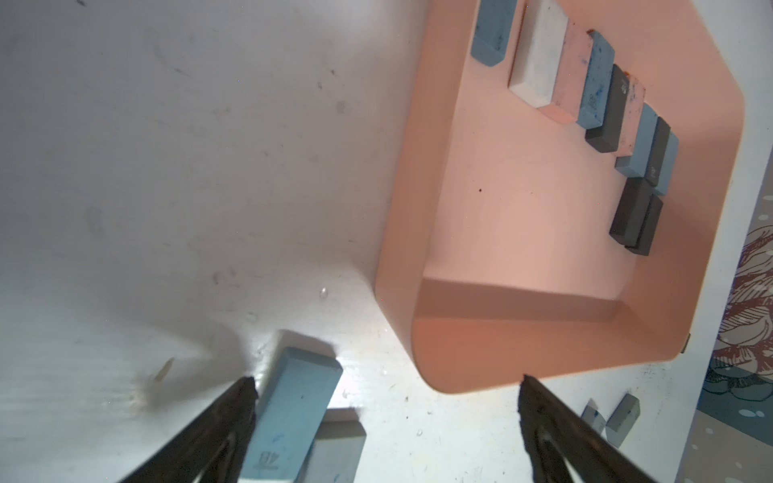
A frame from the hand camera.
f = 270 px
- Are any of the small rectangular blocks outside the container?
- Yes, several are on the table.
- Going by the picture from the wrist, should the gripper shift up or shift down to point at the blue eraser at column 292, row 410?
- Down.
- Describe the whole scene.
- A salmon-orange open container sits on a pale, scuffed tabletop, with blue, dark grey, pink and white blocks along its far side. A few more blocks lie loose on the table, and two dark gripper fingers reach in from the bottom edge. Some patterned fabric is visible beyond the table at the right.
- The blue eraser at column 292, row 410 is on the left or the right of the end effector?
- Left.
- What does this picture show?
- It shows an open salmon-orange container holding small rectangular blocks, with more blocks lying on the pale surface around it.
